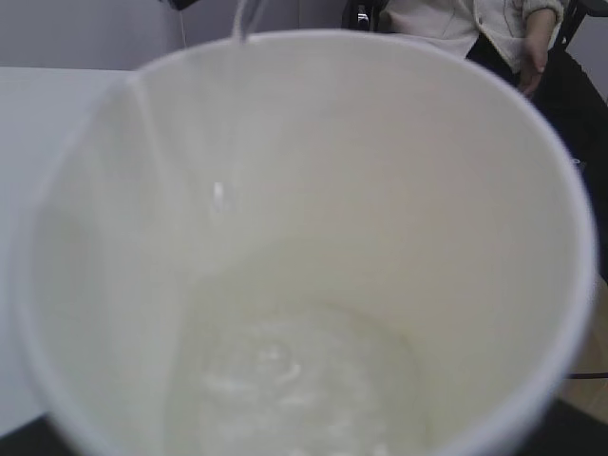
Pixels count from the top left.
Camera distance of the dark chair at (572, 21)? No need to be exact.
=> 1.03m.
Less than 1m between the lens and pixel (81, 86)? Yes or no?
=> Yes.
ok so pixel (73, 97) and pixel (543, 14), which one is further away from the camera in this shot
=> Pixel (543, 14).
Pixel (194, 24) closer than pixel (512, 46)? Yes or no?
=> No.
